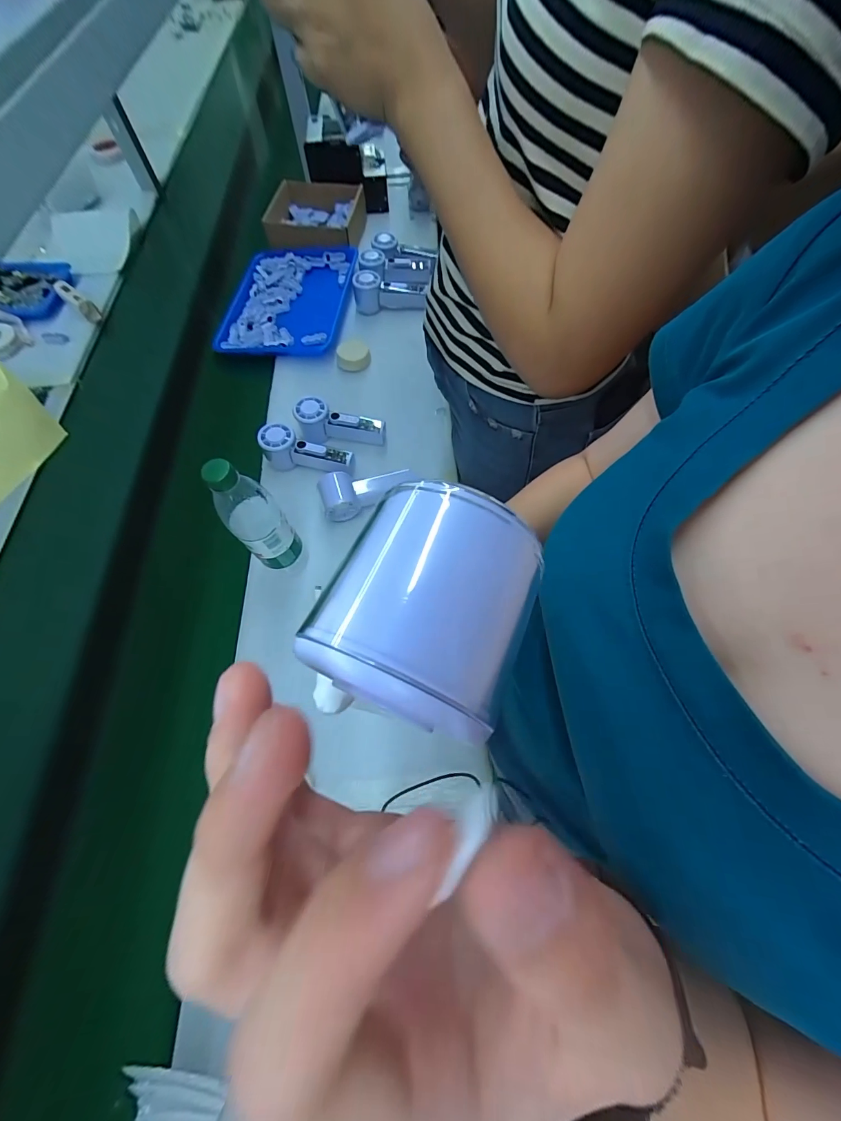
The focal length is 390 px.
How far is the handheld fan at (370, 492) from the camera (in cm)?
62.0
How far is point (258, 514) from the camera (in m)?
0.453
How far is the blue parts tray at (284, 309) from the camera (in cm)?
83.6
